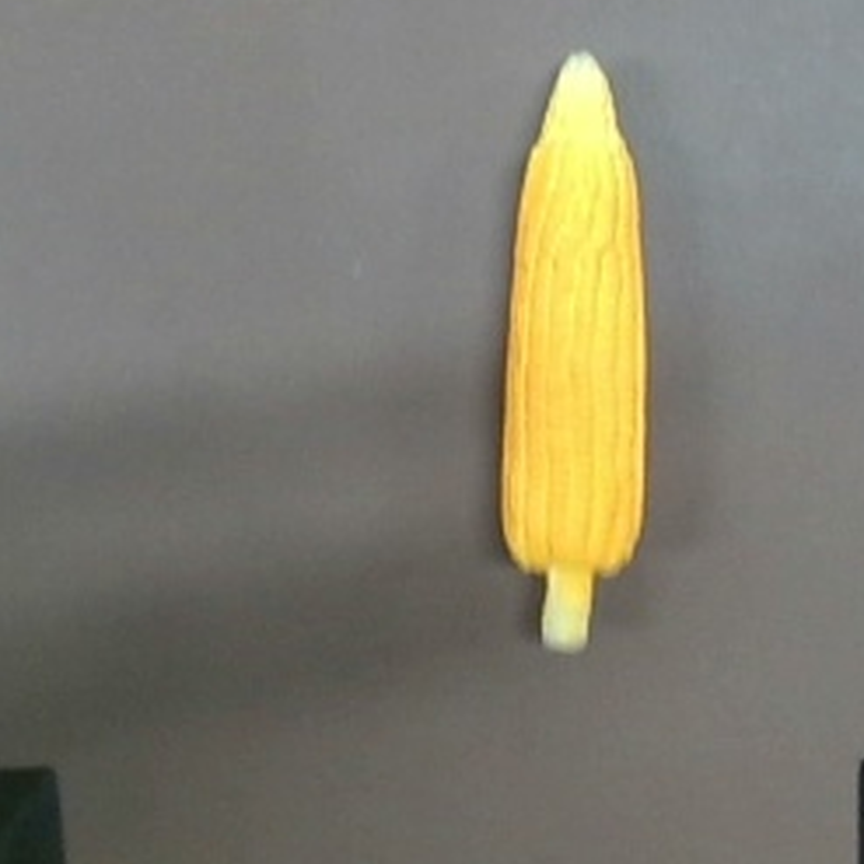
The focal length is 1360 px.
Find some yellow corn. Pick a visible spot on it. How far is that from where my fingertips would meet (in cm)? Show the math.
Where the fingertips would meet: at (465, 778), depth ≈ 16.4 cm
Yellow corn: at (571, 470), depth ≈ 46.9 cm
Forward = object depth - fingertip depth = 46.9 - 16.4 = 30.5 cm
Right of the fingertips ≈ 1.7 cm
Down from the fingertips ≈ 0.4 cm
Total distance = sqrt(forward^2 + right^2 + down^2) = sqrt(30.5^2 + 1.7^2 + 0.4^2) = 30.5 cm
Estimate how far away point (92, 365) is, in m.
0.51
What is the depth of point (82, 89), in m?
0.50
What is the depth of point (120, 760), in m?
0.52
